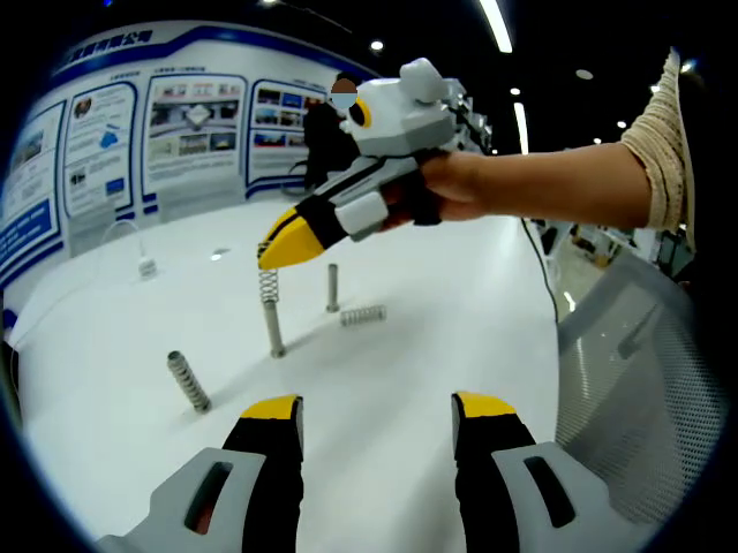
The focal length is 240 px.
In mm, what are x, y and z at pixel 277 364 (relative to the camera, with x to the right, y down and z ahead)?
(-88, 76, 206)

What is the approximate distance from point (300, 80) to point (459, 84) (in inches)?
64.98

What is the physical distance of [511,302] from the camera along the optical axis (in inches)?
13.69

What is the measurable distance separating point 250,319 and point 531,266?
1.980 feet

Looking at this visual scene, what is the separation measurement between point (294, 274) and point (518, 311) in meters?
0.351

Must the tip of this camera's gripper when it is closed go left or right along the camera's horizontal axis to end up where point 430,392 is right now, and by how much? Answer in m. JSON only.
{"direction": "right", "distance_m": 0.046}

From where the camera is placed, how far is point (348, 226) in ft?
0.520

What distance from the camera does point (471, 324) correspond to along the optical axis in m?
0.290

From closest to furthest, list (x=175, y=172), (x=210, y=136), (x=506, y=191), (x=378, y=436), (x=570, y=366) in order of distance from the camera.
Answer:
(x=378, y=436)
(x=506, y=191)
(x=570, y=366)
(x=175, y=172)
(x=210, y=136)

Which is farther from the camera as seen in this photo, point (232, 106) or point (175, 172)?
point (232, 106)

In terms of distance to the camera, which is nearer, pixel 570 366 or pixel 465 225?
pixel 570 366

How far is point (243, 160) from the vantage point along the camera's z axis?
1821mm

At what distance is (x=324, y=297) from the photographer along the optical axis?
1.053 ft

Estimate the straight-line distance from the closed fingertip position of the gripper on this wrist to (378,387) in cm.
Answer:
8.6

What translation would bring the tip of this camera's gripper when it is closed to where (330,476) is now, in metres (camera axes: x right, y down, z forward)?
(-0.031, 0.066, 0.004)

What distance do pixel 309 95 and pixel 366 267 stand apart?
8.755ft

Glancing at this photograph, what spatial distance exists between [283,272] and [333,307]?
0.140 meters

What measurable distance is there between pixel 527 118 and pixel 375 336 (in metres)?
5.382

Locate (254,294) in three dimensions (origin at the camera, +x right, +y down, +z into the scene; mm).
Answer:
(-163, 16, 309)

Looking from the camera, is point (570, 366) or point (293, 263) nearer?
point (293, 263)

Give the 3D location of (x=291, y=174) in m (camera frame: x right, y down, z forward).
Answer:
(-0.867, -1.146, 2.320)

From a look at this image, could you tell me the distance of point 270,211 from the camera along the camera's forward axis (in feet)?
2.728

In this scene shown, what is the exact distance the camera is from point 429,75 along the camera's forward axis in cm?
12.3

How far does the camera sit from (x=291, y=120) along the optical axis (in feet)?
6.628

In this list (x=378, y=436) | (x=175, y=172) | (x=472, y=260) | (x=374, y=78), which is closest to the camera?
(x=378, y=436)

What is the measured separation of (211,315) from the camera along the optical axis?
0.255 metres

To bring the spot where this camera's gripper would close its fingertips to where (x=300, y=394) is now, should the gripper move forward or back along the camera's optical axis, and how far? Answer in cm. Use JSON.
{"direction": "forward", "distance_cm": 6.4}
